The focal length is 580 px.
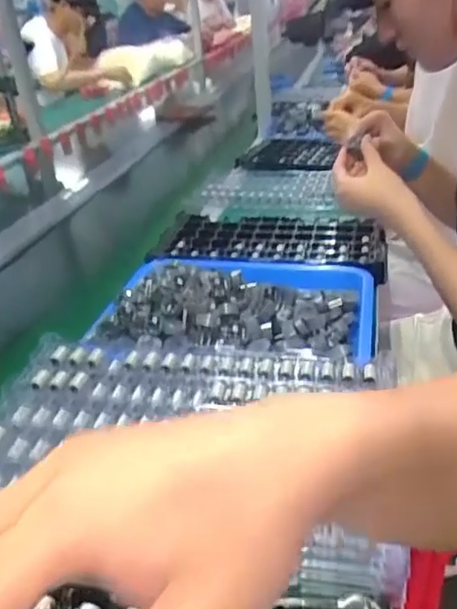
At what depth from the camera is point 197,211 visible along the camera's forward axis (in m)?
1.10

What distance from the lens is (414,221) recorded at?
2.292 feet

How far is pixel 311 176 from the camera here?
4.132 ft

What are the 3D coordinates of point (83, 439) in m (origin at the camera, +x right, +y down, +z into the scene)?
(-0.050, 0.047, 0.200)

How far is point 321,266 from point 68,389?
1.410 feet

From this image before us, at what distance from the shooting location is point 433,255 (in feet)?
2.31

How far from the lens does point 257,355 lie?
22.82 inches

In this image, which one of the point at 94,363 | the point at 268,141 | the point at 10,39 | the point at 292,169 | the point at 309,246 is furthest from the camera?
the point at 10,39

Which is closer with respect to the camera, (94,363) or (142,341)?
(94,363)

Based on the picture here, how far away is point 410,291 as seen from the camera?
4.032 feet

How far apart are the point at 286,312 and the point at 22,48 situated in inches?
60.71

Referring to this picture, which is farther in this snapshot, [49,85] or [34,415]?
[49,85]

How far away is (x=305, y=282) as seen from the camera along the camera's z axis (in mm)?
851

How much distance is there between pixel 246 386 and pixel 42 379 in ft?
0.67

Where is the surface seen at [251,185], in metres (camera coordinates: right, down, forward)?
(0.050, -0.251, 1.240)

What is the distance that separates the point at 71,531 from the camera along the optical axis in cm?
16.7

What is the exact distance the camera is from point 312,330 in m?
0.65

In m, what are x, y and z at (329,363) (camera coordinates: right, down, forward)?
(0.100, 0.059, 0.566)

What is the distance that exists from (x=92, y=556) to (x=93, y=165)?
7.608 feet

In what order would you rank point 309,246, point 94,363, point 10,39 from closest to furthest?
point 94,363
point 309,246
point 10,39

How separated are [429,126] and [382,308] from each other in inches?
14.97

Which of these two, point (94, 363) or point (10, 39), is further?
point (10, 39)

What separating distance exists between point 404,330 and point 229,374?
21.25 inches
